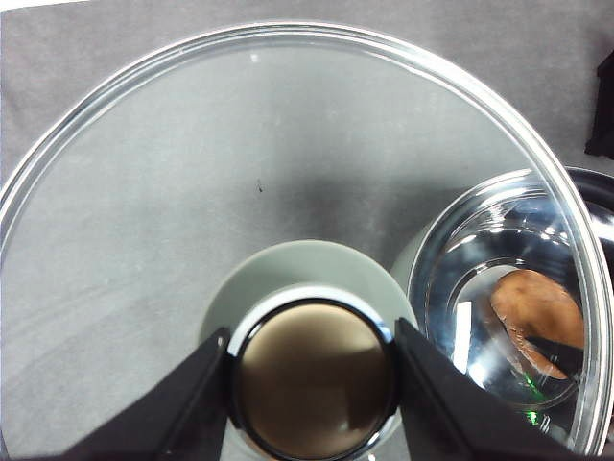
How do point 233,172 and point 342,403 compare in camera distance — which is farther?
point 233,172

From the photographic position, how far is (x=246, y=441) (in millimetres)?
108

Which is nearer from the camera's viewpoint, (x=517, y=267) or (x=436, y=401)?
(x=436, y=401)

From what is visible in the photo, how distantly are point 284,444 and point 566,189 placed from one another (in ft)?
0.449

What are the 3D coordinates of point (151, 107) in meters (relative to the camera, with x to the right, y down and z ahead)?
(-0.205, -0.150, 0.535)

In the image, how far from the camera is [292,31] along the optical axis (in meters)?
0.161

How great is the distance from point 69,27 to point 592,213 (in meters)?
0.645

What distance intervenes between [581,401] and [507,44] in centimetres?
49.5

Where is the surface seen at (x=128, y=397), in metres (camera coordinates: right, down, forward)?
(-0.189, 0.165, 0.433)

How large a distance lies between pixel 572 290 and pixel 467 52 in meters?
0.329

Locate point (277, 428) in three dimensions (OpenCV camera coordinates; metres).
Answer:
(-0.010, 0.048, 0.106)

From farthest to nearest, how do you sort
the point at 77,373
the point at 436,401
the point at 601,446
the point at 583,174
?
the point at 77,373, the point at 583,174, the point at 601,446, the point at 436,401

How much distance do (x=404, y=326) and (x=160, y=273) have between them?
40.0 cm

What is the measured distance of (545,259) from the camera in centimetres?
37.5

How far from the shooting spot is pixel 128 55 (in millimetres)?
559

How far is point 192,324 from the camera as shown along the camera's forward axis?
453mm

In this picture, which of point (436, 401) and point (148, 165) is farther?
point (148, 165)

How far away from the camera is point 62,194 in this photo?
50.1cm

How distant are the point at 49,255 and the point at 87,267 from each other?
0.153ft

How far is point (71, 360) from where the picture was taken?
44.4 centimetres

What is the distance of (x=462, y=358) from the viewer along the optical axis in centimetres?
39.9

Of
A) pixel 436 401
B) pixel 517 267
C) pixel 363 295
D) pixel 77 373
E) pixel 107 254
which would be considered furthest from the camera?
pixel 107 254

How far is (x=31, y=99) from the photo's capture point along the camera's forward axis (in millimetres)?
543
